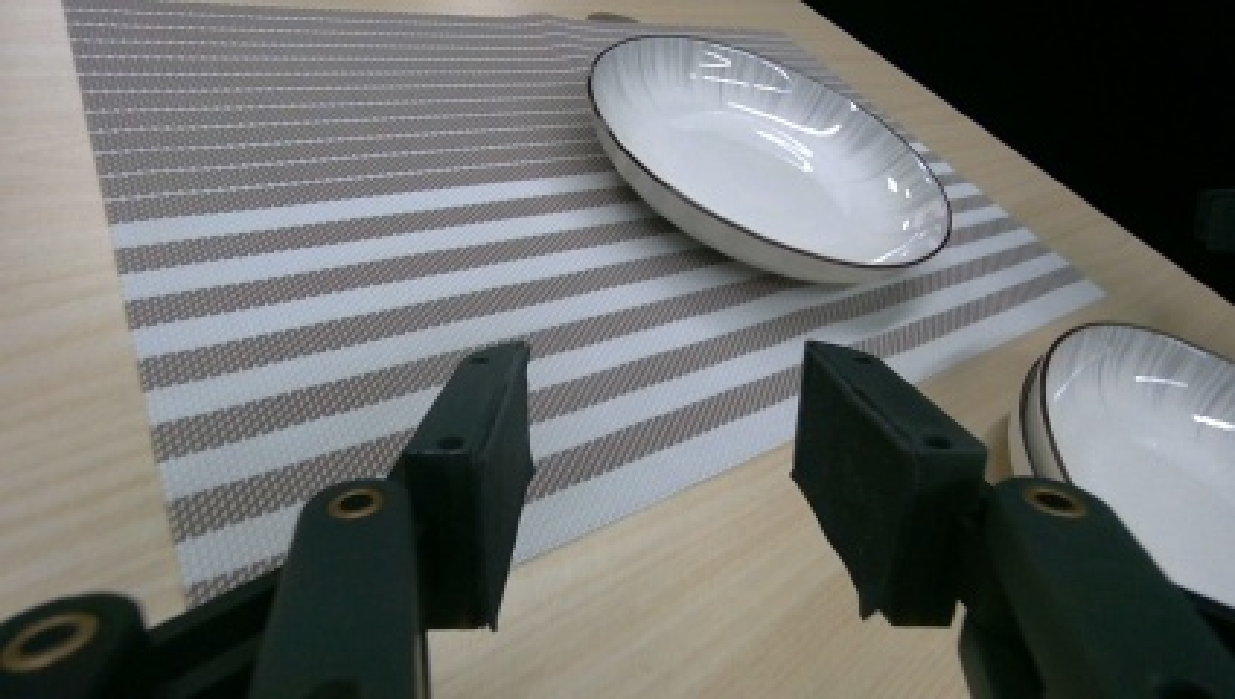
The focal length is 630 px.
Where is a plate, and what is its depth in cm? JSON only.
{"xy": [747, 152], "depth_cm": 35.2}
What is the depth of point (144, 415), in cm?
16.4
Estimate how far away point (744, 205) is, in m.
0.314
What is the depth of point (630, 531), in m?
0.183
